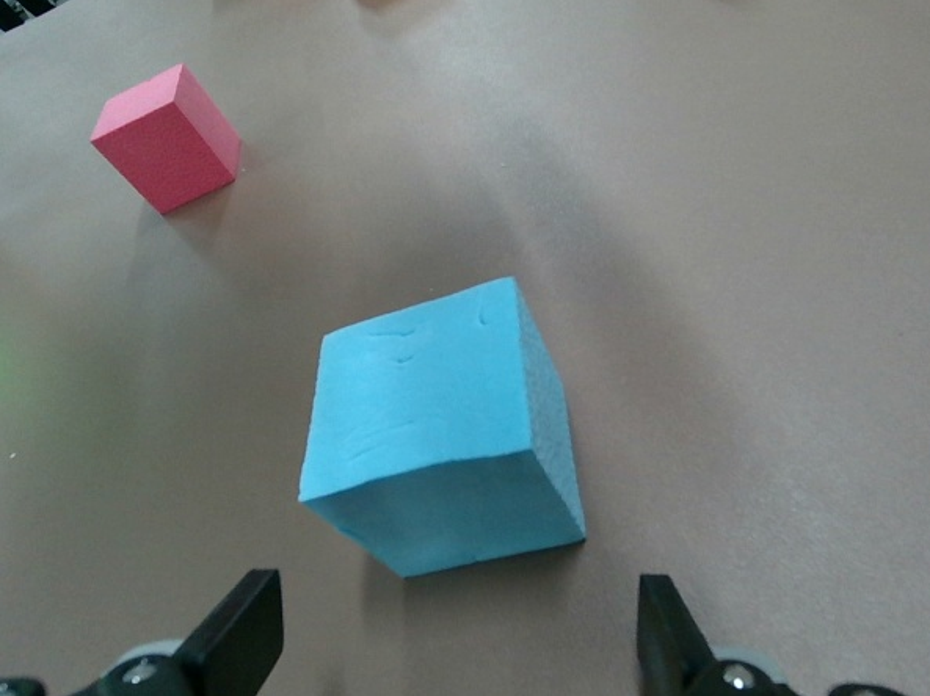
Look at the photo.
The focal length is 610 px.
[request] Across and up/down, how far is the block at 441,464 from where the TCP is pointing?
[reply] left by 0.5 cm, up by 3.7 cm
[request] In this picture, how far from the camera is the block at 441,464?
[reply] ~15.0 cm
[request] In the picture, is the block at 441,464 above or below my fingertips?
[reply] above
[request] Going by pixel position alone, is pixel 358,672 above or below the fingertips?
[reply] below
